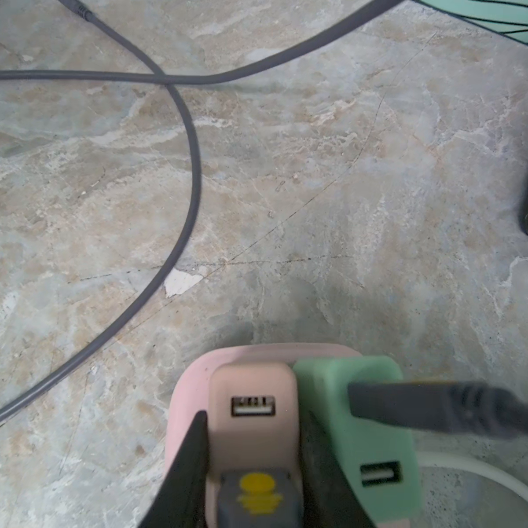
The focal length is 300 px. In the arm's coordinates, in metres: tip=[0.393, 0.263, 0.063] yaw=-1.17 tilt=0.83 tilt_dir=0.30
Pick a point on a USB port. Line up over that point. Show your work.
USB port: pixel (247, 405)
Spot straight below the gripper: (251, 430)
Error right in the picture: about -0.003 m
Error up in the picture: about 0.008 m
Picture right, in the arm's axes = (cos(yaw), sin(yaw)) = (cos(-1.17), sin(-1.17)) = (0.390, -0.921)
Picture up, in the arm's axes = (-sin(yaw), cos(yaw)) = (0.921, 0.390)
Move = error right * picture right + error up * picture up = -0.003 * (0.390, -0.921) + 0.008 * (0.921, 0.390) = (0.006, 0.006) m
New position = tip + move = (0.393, 0.263) + (0.006, 0.006) = (0.399, 0.269) m
Distance to move = sqrt(0.006^2 + 0.006^2) = 0.008 m
Lined up already (within 0.02 m)? 0.008 < 0.02, so yes
